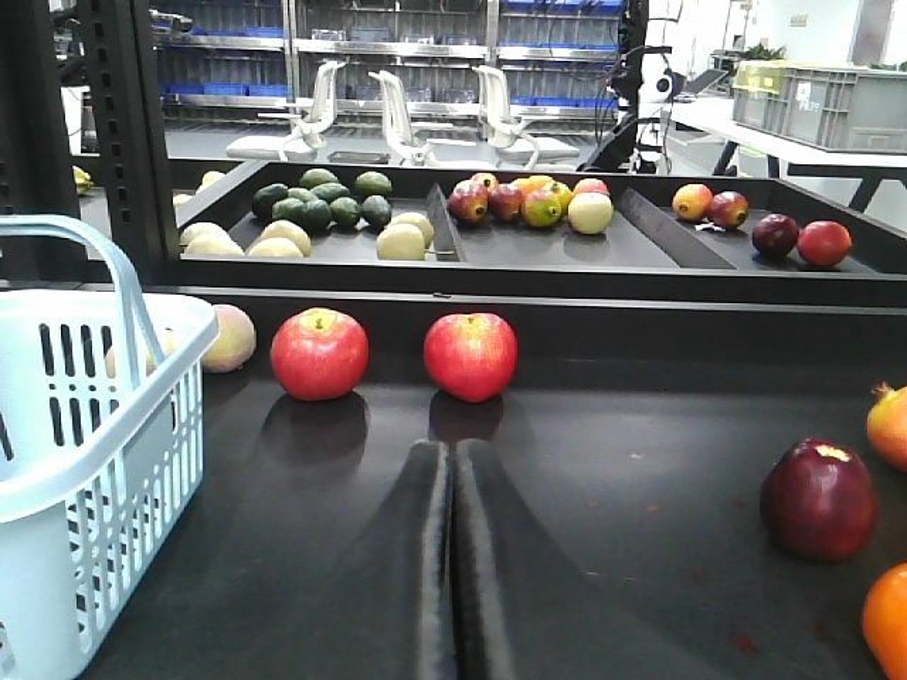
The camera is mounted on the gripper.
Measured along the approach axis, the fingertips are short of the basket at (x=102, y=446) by twenty-two centimetres.
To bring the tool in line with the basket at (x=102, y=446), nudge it left.
